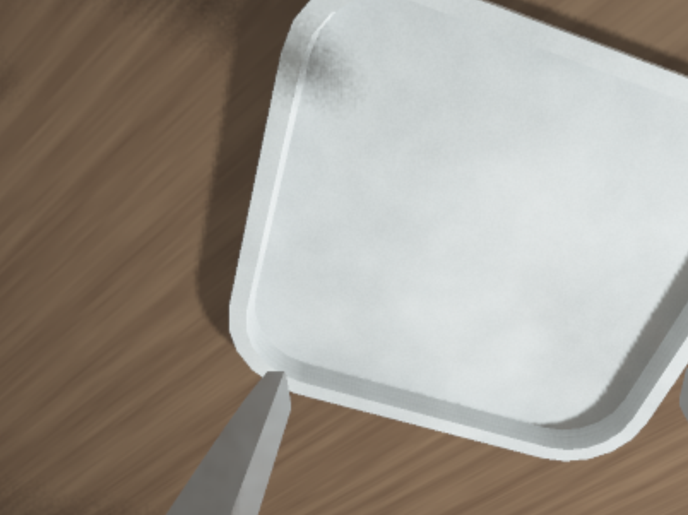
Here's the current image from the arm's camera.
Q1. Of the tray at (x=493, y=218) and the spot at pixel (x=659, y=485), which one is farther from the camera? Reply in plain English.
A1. The spot at pixel (x=659, y=485) lies farther out.

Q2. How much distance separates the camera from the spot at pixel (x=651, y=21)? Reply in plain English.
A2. Roughly 165 millimetres.

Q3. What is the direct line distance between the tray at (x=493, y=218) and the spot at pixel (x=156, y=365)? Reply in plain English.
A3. My estimate is 152 millimetres.

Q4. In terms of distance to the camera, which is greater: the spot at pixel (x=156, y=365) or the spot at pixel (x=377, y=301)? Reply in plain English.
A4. The spot at pixel (x=156, y=365).

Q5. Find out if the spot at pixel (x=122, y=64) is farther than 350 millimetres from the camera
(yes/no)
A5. No.

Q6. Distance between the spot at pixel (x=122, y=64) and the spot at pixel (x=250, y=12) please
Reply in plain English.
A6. The distance is about 46 millimetres.

